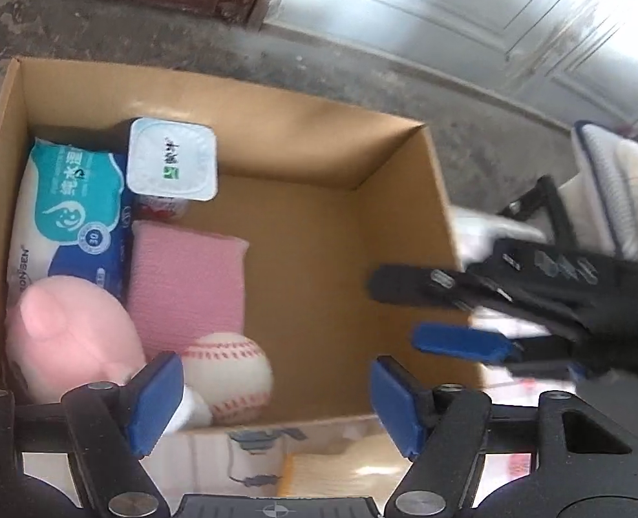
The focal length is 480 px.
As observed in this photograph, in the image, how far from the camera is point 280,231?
0.405m

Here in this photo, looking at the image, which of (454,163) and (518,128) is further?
(518,128)

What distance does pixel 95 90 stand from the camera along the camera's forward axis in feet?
0.910

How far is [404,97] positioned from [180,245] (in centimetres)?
108.2

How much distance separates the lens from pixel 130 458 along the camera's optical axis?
0.071 metres

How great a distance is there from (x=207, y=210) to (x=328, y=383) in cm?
16.6

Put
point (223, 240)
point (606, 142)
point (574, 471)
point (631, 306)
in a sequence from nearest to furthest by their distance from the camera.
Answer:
point (574, 471)
point (631, 306)
point (223, 240)
point (606, 142)

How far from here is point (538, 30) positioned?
3.960 ft

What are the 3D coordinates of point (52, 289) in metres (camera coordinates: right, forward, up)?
(-0.129, 0.211, -0.015)

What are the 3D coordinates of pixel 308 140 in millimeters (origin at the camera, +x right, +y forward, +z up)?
(-8, 372, 92)

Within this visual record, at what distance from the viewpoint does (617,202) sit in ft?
1.973

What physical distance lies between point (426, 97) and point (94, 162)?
3.900 ft

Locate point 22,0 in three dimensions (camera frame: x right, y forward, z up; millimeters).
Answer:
(-662, 839, 591)

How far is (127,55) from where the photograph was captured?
3.005 feet

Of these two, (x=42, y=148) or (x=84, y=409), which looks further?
(x=42, y=148)

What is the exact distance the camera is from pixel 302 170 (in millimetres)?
412

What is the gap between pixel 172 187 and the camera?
12.13 inches

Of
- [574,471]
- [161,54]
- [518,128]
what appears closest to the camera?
[574,471]

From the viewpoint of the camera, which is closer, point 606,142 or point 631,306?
point 631,306

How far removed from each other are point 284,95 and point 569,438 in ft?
0.949

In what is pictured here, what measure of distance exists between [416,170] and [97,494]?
0.351m

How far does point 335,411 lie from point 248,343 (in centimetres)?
12.0

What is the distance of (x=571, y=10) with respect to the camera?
44.61 inches
